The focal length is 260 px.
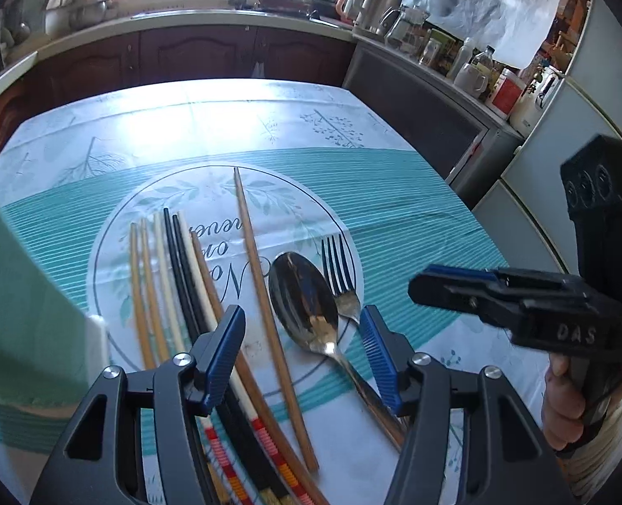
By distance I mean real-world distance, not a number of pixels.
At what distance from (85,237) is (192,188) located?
0.365ft

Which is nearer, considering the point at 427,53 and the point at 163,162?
the point at 163,162

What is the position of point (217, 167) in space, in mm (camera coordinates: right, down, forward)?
(-95, -86, 239)

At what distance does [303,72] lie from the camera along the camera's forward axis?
0.891 meters

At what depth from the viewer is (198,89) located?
32.5cm

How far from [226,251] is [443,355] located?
207mm

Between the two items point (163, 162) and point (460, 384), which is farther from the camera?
point (163, 162)

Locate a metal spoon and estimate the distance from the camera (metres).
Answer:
[304,299], 0.173 metres

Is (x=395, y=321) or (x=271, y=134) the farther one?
(x=271, y=134)

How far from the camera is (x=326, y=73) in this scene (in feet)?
3.080

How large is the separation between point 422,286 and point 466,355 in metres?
0.128

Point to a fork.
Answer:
(340, 266)

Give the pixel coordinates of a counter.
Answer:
(193, 18)

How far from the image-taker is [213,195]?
0.714 ft

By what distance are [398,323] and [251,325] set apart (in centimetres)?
11.9

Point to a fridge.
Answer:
(560,153)

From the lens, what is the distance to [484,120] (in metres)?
0.560

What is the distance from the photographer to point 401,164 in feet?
1.171

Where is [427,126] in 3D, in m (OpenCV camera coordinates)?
(0.411, -0.429, 0.747)

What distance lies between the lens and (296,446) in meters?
0.129

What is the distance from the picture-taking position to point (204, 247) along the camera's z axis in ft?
0.615
